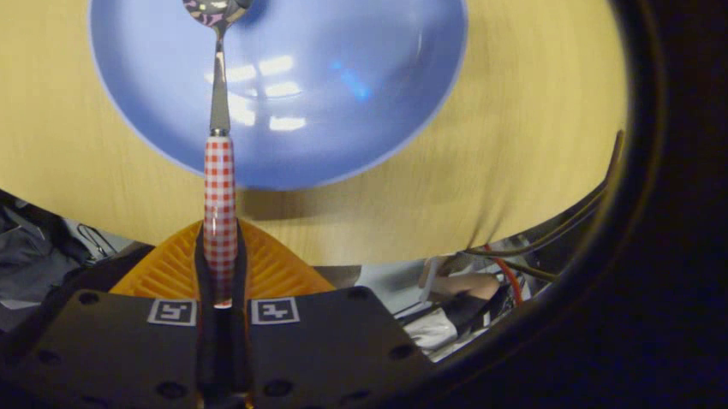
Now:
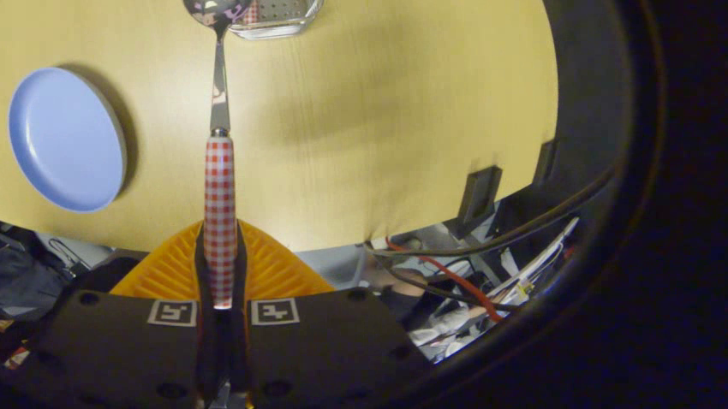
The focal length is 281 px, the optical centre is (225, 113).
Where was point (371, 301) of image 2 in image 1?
on the gripper
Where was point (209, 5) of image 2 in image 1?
moved
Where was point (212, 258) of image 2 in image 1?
on the gripper
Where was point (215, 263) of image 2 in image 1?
on the gripper
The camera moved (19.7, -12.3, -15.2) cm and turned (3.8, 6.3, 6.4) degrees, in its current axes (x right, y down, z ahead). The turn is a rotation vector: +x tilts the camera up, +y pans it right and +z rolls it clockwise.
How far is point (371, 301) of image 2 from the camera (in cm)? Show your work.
In image 1: it moves with the camera, so can't triangulate
Estimated depth ≈ 5.3 cm
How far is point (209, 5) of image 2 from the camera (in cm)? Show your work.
In image 1: it moved, so can't triangulate
Estimated depth ≈ 13.1 cm
